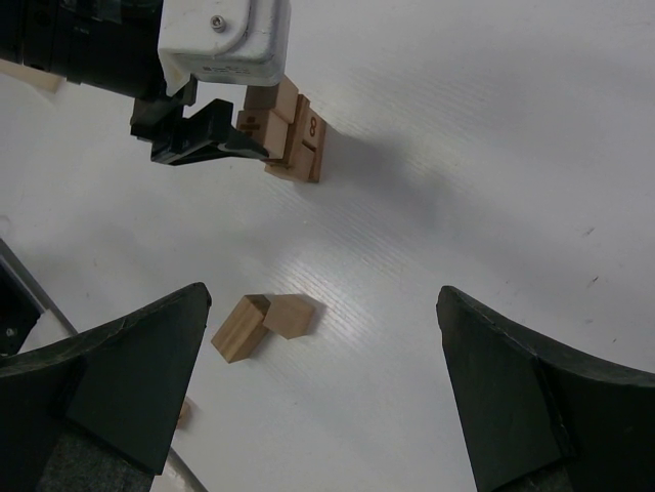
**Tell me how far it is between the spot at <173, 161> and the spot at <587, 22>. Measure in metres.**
The spot at <587, 22> lies at a distance from the spot at <173, 161> of about 0.327 m.

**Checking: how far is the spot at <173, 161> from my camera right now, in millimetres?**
The z-distance from the camera to the spot at <173, 161> is 263 mm.

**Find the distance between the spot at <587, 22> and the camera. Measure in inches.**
From the lens, the spot at <587, 22> is about 12.1 in away.

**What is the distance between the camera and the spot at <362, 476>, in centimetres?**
Looking through the camera, the spot at <362, 476> is about 34.3 cm away.

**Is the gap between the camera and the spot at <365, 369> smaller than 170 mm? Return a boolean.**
false

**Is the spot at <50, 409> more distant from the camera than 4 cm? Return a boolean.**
true

